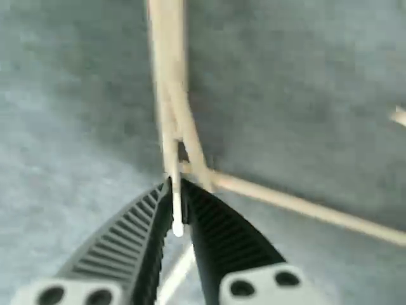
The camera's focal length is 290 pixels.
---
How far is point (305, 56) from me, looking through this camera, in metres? 0.11m
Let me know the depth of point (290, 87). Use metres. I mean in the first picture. 0.11m
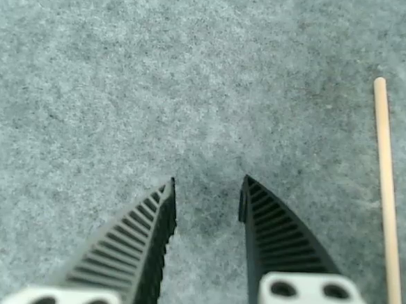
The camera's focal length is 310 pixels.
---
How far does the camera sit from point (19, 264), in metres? 0.18m
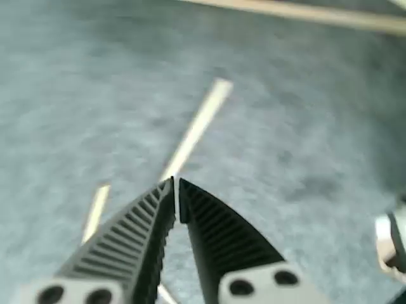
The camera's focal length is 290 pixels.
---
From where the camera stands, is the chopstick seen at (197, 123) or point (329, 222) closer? the chopstick seen at (197, 123)
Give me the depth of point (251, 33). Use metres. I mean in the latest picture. 0.18m
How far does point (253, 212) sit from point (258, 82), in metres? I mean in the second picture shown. 0.09m
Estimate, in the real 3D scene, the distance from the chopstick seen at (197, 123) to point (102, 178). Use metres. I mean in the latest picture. 0.08m
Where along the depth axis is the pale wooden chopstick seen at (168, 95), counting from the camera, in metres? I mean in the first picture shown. 0.11m
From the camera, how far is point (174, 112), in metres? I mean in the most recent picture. 0.20m
